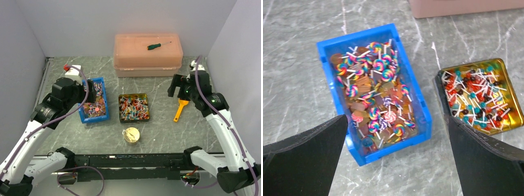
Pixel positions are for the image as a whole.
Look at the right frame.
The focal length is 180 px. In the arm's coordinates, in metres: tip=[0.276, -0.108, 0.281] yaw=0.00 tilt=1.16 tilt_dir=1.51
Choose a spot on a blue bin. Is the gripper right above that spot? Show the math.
Blue bin: pixel (372, 102)
Going straight down, the gripper lands at: (385, 136)
Offset right in the picture ≈ -0.031 m
Offset up in the picture ≈ 0.072 m
Picture right, in the arm's axes = (cos(yaw), sin(yaw)) = (cos(0.00), sin(0.00)) = (1.000, 0.000)
Picture up, in the arm's axes = (-sin(yaw), cos(yaw)) = (0.000, 1.000)
Move = offset right · picture right + offset up · picture up = -0.031 · (1.000, 0.000) + 0.072 · (0.000, 1.000) = (-0.031, 0.072) m
New position = tip + move = (0.276, -0.108) + (-0.031, 0.072) = (0.245, -0.036) m
Distance to move = √((-0.031)² + 0.072²) = 0.078 m
Lined up (within 0.02 m)? 0.078 ≥ 0.02, so no
